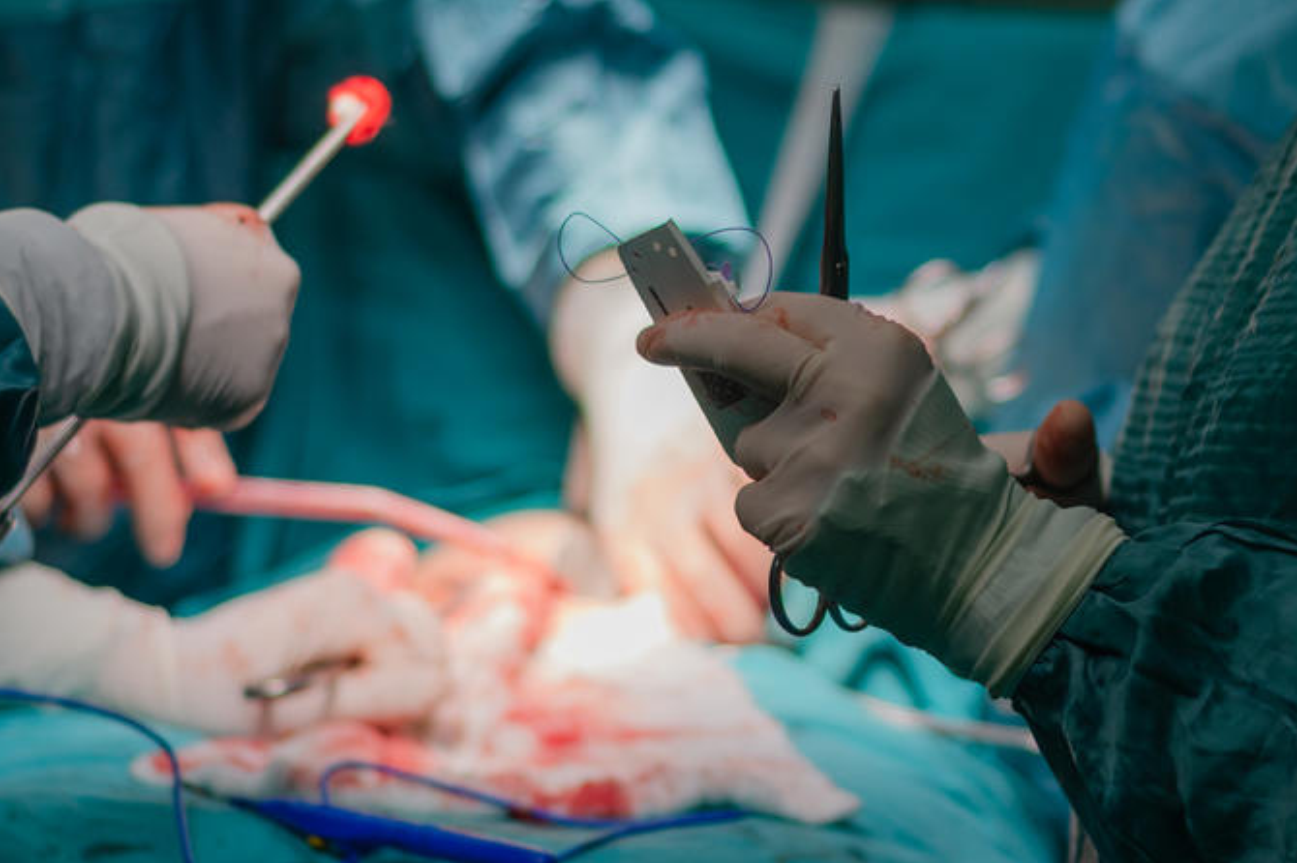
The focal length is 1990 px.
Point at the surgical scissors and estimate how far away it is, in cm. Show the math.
Position in the image: (837, 291)
Opposite edges: (806, 635), (841, 89)
Size in the image = √((841 − 806)² + (635 − 89)²) = 547 px
Actual size ≈ 18.3 cm
Distance from the camera = focal length × actual size / size in the image = 1990 × 18.3 / 547 = 66.6 cm
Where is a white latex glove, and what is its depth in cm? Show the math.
Position in the image: (889, 486)
Opposite edges: (680, 316), (1048, 637)
Size in the image = √((1048 − 680)² + (637 − 316)²) = 488 px
Actual size ≈ 14.9 cm
Distance from the camera = focal length × actual size / size in the image = 1990 × 14.9 / 488 = 60.8 cm
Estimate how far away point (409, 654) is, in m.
0.91
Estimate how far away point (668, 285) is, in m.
0.66
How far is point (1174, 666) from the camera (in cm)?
57.5
